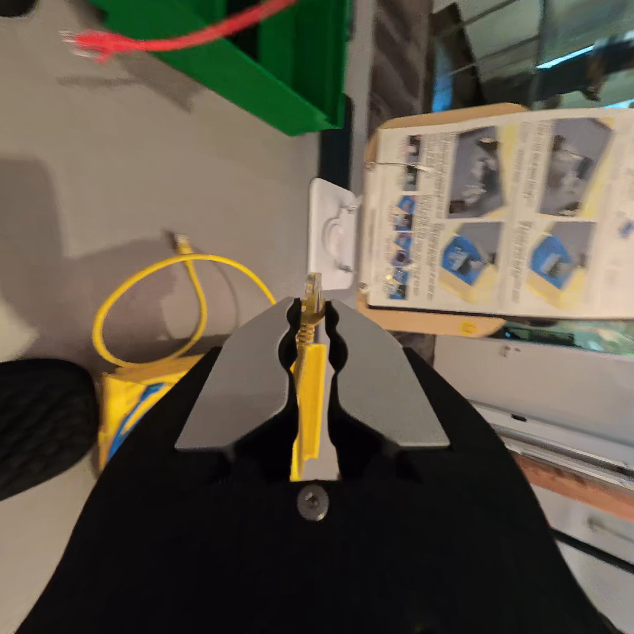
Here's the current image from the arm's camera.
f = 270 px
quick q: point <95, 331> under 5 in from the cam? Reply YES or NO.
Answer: NO
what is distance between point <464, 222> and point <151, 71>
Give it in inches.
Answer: 17.8 in
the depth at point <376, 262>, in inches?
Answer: 18.0 in
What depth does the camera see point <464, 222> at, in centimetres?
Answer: 41.1 cm
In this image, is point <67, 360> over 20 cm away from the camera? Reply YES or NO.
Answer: YES
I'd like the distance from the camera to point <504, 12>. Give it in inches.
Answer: 116.0 in
